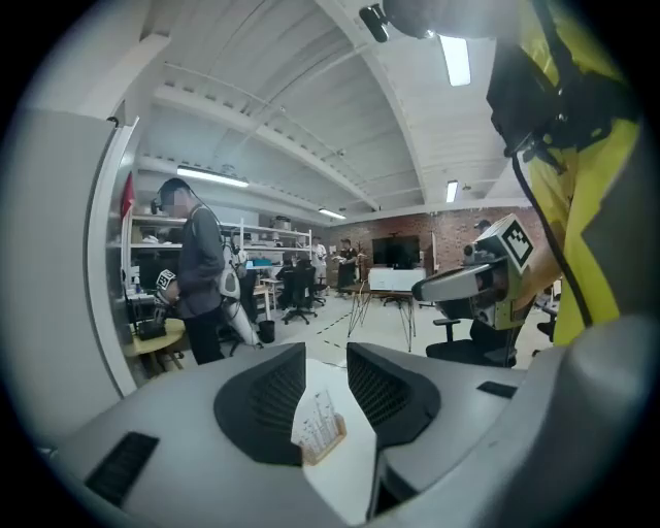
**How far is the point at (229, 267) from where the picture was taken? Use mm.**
Approx. 917 millimetres.

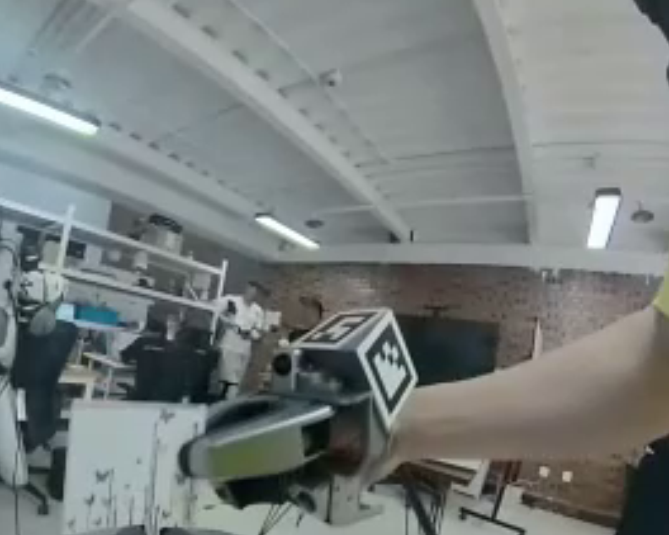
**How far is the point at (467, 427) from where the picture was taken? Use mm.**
Approx. 322 millimetres.

